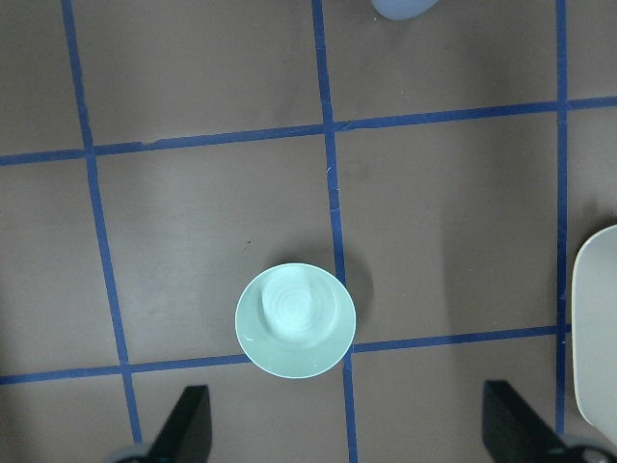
Less than 1000 mm between the lens and the mint-green bowl at <295, 319>?
Answer:
Yes.
How far back from the lens is the surface at <30, 83>? I need it in millimeters.
Answer:
442
What's the distance from my viewpoint to the surface at <189, 269>? I need it in millimeters.
Answer:
475
Could you estimate how far the surface at <313, 132> is from the camera? I need it in millimeters.
Answer:
451
Please estimate how far the surface at <89, 265> lies from the mint-green bowl at <295, 319>. I need it in millimeters.
Answer:
225
